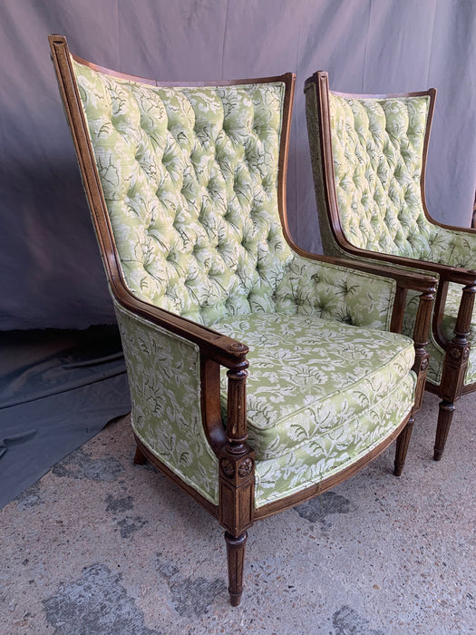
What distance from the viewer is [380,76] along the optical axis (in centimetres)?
217

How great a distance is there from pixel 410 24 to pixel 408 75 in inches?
8.5

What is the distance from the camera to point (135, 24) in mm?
1788

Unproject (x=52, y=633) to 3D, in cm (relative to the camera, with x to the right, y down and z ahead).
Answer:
(-41, 69, 100)

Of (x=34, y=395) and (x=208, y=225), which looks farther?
(x=34, y=395)

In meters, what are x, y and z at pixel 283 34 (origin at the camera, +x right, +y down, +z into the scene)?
(0.20, -1.24, 1.99)

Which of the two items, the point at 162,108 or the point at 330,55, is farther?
the point at 330,55

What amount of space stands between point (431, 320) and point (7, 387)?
1.64 metres

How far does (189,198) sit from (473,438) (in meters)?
1.34

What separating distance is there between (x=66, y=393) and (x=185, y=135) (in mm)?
1135

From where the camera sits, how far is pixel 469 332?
1.44 meters

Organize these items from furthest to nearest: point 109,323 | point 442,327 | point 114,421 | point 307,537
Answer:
point 109,323
point 114,421
point 442,327
point 307,537

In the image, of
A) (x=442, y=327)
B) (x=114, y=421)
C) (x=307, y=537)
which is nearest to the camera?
(x=307, y=537)

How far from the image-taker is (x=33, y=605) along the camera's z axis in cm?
106

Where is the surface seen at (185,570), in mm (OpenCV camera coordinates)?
(-134, 645, 1160)

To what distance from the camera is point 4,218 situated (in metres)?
1.88

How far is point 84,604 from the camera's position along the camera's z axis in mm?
1062

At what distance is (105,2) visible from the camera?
172 cm

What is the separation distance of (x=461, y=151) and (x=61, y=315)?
86.1 inches

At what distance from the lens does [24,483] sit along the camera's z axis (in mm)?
1426

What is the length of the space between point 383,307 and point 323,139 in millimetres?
696

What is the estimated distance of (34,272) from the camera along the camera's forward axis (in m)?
2.01
